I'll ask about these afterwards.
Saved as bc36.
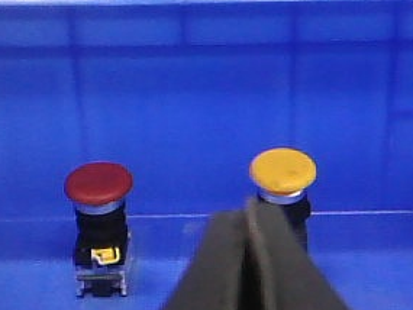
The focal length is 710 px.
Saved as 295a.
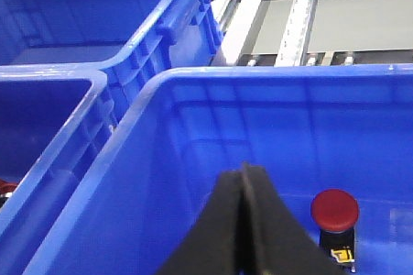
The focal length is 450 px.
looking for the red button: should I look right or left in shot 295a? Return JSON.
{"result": "right"}
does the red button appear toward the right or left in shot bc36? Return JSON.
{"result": "left"}
